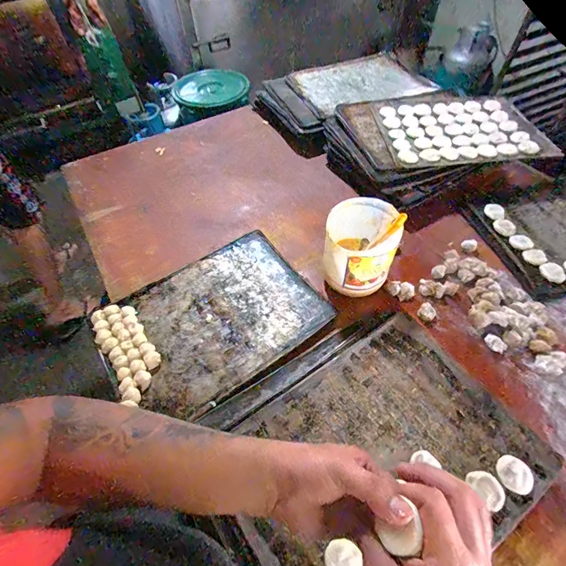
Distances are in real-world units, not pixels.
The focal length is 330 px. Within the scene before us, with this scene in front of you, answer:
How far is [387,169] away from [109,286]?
2.655 ft

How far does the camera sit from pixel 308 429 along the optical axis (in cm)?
56.1

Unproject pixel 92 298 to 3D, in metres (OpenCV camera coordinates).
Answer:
(-0.483, 0.040, 0.844)

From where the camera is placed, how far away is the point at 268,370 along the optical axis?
2.151 ft

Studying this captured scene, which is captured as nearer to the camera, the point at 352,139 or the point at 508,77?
the point at 352,139

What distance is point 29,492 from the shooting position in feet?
0.92

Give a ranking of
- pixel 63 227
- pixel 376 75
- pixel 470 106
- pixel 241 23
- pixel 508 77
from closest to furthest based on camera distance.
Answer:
pixel 63 227, pixel 470 106, pixel 376 75, pixel 508 77, pixel 241 23

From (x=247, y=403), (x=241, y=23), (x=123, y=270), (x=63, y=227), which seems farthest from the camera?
(x=241, y=23)

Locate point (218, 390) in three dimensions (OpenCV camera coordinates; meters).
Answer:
(-0.123, 0.206, 0.638)

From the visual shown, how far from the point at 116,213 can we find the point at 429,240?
0.86 m

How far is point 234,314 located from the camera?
2.424 ft

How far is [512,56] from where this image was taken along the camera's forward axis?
1618mm

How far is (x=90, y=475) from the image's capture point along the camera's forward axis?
297 millimetres

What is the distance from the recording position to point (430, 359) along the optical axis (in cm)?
63.2

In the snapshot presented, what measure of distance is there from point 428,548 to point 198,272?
66.6 centimetres

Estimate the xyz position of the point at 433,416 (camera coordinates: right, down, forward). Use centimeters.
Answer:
(25.6, 22.6, 56.9)

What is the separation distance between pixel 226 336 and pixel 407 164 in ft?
2.08

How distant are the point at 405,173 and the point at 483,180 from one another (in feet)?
0.66

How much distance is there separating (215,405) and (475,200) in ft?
2.65

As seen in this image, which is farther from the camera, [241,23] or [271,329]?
[241,23]

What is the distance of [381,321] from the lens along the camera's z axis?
685 millimetres

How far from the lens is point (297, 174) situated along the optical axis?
1.07 m

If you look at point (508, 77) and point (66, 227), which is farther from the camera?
point (508, 77)
